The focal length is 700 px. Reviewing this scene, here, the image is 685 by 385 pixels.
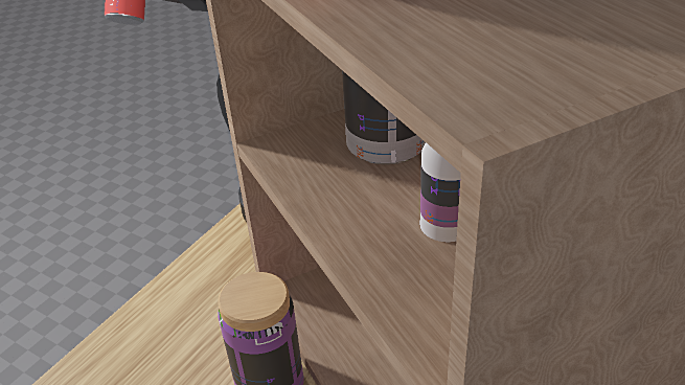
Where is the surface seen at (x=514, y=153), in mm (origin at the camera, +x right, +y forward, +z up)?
(72, 300, 16)

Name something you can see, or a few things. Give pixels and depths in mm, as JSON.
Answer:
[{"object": "jar", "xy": [260, 340], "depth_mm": 631}]

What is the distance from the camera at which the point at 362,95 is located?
1.983 feet

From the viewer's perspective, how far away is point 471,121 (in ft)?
1.05

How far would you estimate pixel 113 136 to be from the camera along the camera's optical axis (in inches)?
101.66

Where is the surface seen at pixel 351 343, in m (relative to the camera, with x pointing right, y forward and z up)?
(0.010, 0.743, -0.161)

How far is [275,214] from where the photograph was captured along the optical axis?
0.76m

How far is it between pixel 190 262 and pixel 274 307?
0.933 feet

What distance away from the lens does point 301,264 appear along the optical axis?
822 mm

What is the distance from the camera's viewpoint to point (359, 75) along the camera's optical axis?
37.9 cm

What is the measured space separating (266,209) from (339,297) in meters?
0.14

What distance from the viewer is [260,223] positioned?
76.0 cm

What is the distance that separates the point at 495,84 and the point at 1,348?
1.79 m

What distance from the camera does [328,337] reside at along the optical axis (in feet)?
2.47
